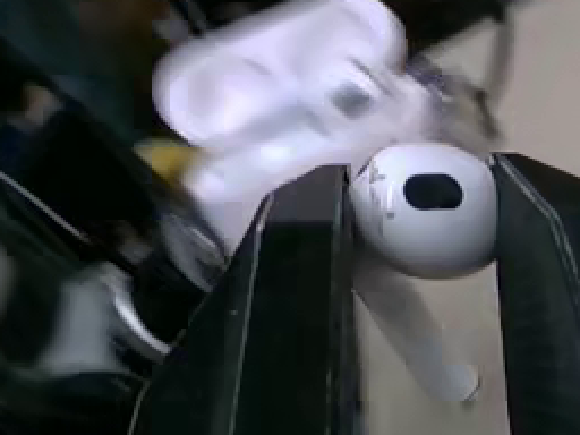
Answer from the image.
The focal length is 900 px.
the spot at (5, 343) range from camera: 38.5 cm
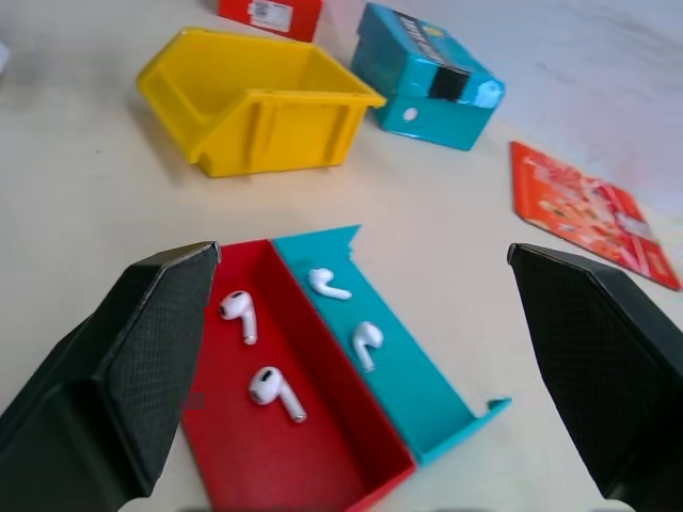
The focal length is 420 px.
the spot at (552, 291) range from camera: 8.3 cm
